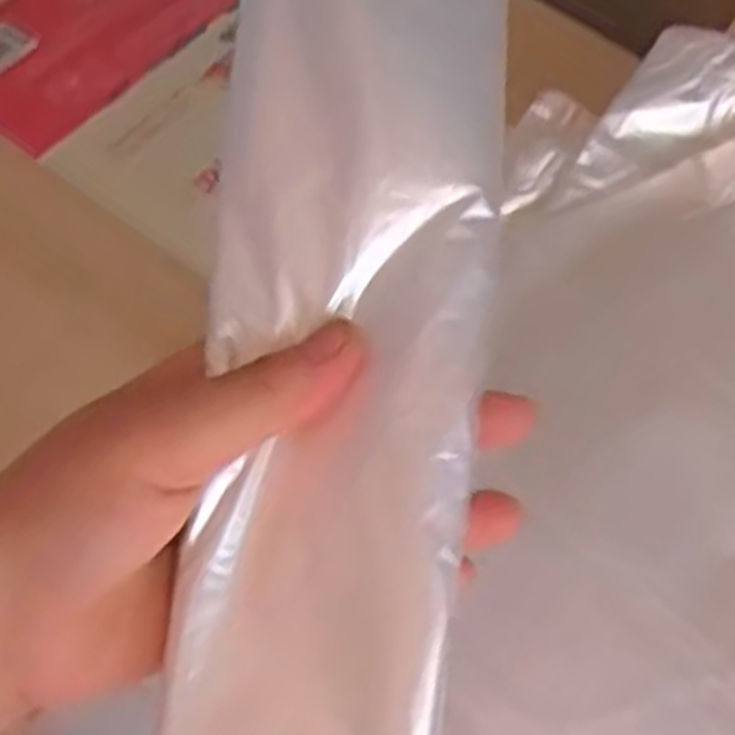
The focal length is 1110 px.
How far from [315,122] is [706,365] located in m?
0.180

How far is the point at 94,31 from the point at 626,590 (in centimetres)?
42.9

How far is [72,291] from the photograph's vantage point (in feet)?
2.070

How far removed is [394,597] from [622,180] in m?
0.259

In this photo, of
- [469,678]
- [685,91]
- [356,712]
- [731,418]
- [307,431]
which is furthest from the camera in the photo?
[685,91]

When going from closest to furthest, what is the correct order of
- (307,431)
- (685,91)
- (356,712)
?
(356,712)
(307,431)
(685,91)

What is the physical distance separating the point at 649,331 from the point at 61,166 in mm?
332

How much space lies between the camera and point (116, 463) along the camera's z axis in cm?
25.1

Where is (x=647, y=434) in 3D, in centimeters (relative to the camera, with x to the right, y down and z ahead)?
(9.3, 2.3, 37.8)

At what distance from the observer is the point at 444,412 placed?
0.264 metres

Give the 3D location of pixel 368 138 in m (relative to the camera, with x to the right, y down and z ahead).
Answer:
(0.000, -0.056, 0.281)

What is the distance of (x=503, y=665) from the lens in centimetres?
34.8

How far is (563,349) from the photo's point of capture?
1.275 feet

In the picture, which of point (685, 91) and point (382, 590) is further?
point (685, 91)

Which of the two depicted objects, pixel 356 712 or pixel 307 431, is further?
pixel 307 431

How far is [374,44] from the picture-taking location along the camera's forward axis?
0.280 m

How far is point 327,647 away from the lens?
257 mm

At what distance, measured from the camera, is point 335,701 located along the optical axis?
0.252 metres

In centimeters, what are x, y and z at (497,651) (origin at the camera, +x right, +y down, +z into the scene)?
(4.1, 9.0, 34.9)

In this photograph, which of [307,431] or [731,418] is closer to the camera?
[307,431]

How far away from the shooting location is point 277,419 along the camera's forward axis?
267mm

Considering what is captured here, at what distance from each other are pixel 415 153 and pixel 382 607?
11.1 centimetres

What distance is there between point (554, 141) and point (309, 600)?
0.274 meters
